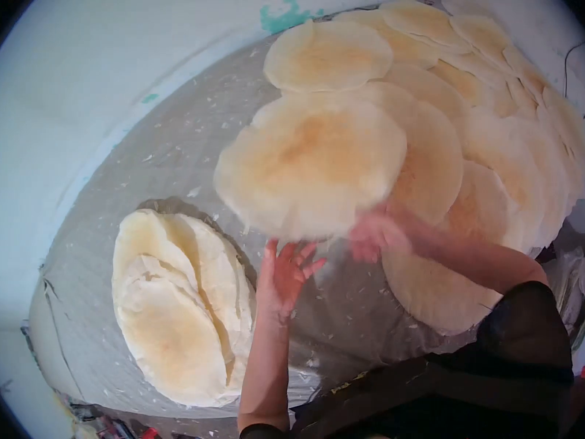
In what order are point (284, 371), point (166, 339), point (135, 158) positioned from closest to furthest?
point (284, 371) → point (166, 339) → point (135, 158)

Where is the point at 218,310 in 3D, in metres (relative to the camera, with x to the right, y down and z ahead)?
(-0.157, 0.191, 0.427)

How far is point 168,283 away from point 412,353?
55.2cm

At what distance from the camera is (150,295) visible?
1.478 feet

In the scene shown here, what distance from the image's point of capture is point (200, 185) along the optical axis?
1.692ft

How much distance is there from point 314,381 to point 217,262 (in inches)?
12.88

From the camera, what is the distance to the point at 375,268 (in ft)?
1.326

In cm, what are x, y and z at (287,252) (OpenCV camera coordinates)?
(-0.9, 5.4, 37.4)

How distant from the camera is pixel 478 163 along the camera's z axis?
1.185 feet

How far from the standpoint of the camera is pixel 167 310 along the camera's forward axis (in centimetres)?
43.7

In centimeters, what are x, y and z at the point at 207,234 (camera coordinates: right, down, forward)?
(-18.5, 3.3, 46.4)

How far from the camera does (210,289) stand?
0.439 meters

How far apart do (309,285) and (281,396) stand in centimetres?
22.0

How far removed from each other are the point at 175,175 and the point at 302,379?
0.587 metres

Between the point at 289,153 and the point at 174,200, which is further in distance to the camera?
the point at 174,200

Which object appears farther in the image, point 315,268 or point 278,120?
point 278,120

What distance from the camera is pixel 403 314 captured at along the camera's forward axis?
37.0 centimetres

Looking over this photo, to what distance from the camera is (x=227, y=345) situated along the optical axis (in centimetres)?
41.2

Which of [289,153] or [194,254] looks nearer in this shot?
[289,153]

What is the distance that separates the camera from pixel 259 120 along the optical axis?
493 millimetres

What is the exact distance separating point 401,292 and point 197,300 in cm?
41.7

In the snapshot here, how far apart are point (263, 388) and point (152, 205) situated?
52.7 cm

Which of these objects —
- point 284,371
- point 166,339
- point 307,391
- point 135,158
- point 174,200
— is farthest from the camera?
point 135,158
